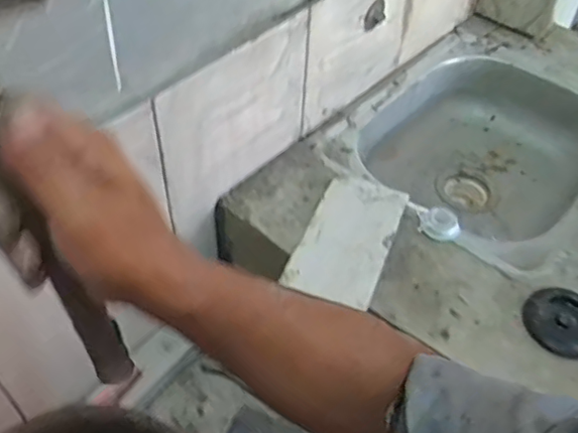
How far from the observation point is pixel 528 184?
1.040 metres

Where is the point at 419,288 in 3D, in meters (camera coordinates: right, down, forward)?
(0.156, 0.087, 0.707)

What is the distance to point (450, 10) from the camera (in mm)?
1053

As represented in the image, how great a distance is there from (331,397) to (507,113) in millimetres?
867

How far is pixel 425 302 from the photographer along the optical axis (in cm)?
69.2

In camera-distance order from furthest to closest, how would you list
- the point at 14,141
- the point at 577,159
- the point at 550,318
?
1. the point at 577,159
2. the point at 550,318
3. the point at 14,141

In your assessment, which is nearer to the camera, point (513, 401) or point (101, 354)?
point (513, 401)

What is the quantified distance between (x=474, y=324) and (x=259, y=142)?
0.368 metres

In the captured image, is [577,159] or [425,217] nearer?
[425,217]

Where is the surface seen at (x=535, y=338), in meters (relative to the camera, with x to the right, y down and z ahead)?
(0.278, 0.139, 0.664)

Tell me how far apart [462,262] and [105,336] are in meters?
0.503

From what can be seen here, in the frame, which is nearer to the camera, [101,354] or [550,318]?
[101,354]

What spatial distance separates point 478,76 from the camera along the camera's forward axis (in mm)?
1085

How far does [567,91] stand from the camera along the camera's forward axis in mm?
1033

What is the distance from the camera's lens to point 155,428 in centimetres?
57.8

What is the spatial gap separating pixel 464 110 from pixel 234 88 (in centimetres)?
56.1

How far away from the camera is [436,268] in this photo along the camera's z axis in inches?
29.44

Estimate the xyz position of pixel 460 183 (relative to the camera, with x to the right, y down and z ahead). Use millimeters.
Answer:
(304, -58, 1043)

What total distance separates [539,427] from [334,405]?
0.122 metres

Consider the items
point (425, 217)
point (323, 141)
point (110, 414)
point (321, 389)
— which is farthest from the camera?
point (323, 141)

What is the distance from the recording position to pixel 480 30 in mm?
1124

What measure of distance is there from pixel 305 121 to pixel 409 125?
11.90 inches

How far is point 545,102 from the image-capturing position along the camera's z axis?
1.052 m
